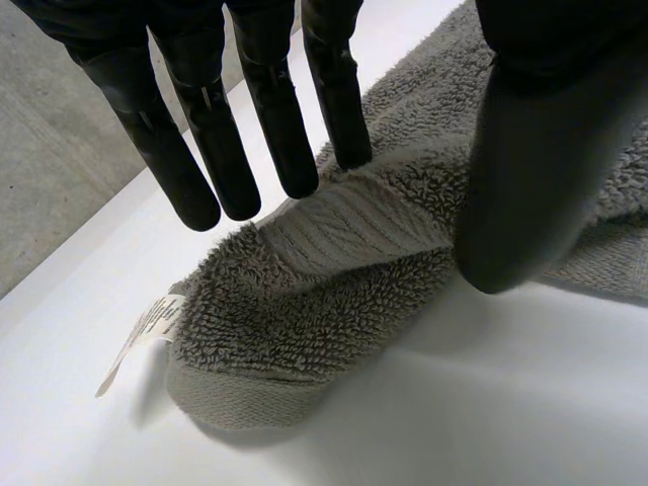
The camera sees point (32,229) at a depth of 19.9in.
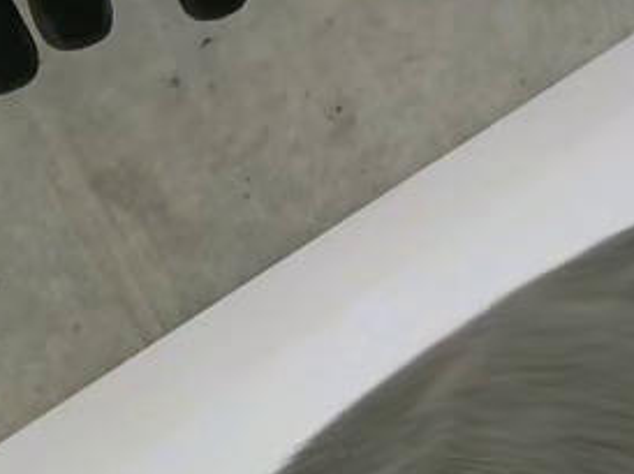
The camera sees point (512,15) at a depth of 32.1in.
